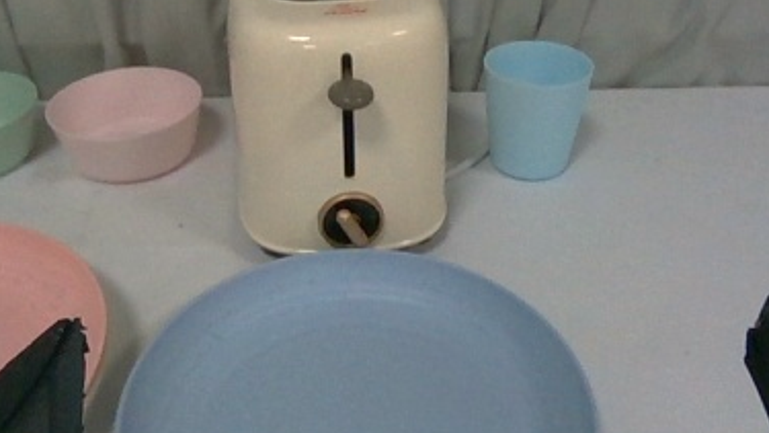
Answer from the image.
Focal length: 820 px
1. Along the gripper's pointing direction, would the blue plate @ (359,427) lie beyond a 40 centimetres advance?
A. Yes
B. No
B
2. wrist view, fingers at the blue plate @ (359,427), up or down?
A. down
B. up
A
